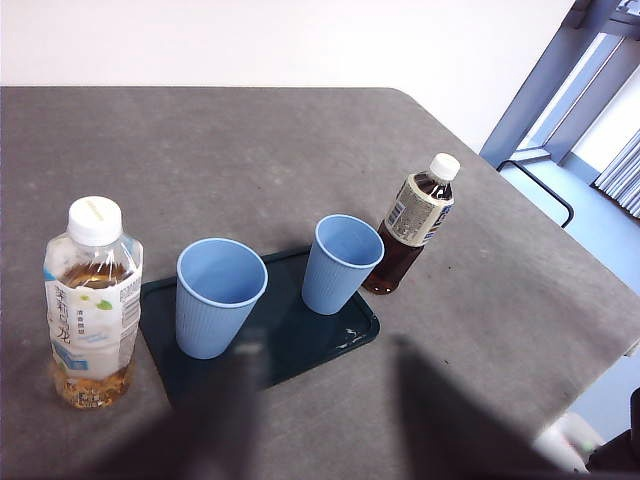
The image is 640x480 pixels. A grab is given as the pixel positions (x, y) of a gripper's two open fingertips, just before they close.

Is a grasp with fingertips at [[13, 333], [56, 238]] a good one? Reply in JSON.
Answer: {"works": false, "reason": "finger_hits_object"}

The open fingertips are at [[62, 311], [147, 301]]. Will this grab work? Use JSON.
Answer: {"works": false, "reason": "misses"}

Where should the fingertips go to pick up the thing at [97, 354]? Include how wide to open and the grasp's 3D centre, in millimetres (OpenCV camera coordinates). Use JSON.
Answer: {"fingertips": [[51, 235], [128, 229]], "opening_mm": 47, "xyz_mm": [-163, -5, 316]}

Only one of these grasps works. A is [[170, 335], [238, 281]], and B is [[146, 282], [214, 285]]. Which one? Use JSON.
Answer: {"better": "B", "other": "blocked"}

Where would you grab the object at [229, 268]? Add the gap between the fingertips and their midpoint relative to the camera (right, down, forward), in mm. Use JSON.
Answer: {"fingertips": [[165, 284], [249, 328]], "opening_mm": 90, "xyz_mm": [-113, 62, 429]}

